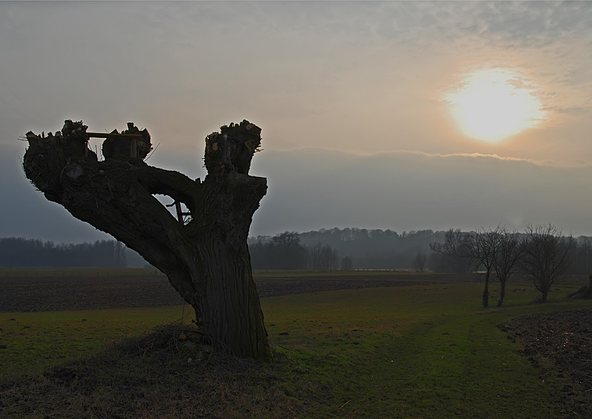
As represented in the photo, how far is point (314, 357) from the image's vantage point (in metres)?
13.6

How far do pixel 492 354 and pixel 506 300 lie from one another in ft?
99.2

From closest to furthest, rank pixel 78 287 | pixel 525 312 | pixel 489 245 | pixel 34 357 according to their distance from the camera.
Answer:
pixel 34 357 < pixel 525 312 < pixel 489 245 < pixel 78 287

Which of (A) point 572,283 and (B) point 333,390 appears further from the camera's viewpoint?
(A) point 572,283

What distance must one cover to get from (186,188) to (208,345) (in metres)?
4.22

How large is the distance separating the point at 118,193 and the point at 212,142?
8.90 feet

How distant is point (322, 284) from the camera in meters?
70.1

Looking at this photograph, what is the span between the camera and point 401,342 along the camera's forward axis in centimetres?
1861

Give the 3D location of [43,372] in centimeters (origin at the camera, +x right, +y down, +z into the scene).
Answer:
(-539, 348, 983)

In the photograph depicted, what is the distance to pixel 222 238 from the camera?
38.7 feet

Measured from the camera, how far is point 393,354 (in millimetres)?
16094

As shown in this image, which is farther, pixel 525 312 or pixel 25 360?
pixel 525 312

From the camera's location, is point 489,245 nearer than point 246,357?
No

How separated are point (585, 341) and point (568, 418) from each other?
982 centimetres

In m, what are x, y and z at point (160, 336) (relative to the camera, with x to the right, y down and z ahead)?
(-3.48, 3.27, 11.85)

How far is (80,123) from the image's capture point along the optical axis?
39.8 ft

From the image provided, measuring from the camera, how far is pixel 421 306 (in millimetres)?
41625

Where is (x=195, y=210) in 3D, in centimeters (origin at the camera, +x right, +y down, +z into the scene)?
(-270, 2, 1240)

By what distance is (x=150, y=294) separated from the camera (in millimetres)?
53875

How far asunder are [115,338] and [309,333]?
25.7 ft

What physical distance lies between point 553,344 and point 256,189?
13.6 metres

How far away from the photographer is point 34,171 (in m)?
11.2

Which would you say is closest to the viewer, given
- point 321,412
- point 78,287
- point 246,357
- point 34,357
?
point 321,412
